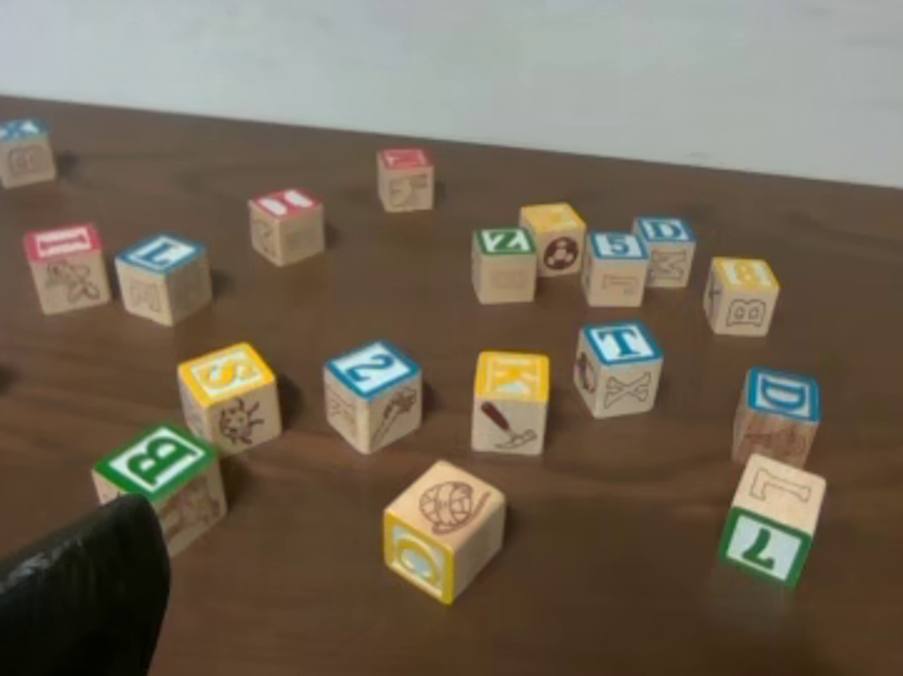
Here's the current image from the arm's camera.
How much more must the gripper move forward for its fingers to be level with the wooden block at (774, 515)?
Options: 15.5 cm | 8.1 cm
15.5 cm
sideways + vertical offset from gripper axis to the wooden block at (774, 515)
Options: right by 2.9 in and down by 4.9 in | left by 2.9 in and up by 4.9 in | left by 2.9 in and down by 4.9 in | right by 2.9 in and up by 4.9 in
right by 2.9 in and down by 4.9 in
